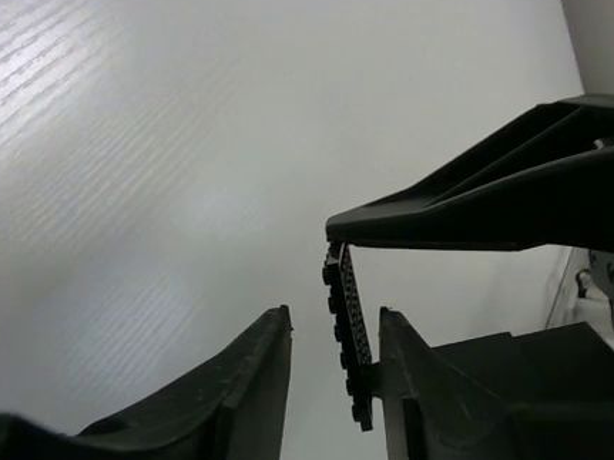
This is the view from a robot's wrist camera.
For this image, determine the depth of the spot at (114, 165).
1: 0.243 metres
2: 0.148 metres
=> 1
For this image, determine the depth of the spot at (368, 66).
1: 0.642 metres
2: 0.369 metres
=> 2
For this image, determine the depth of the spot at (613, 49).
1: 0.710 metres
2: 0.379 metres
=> 1
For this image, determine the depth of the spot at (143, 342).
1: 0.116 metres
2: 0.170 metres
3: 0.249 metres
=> 3
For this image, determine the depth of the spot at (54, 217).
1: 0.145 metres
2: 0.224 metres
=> 2
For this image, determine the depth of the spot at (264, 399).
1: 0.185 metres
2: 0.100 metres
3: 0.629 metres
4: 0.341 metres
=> 2
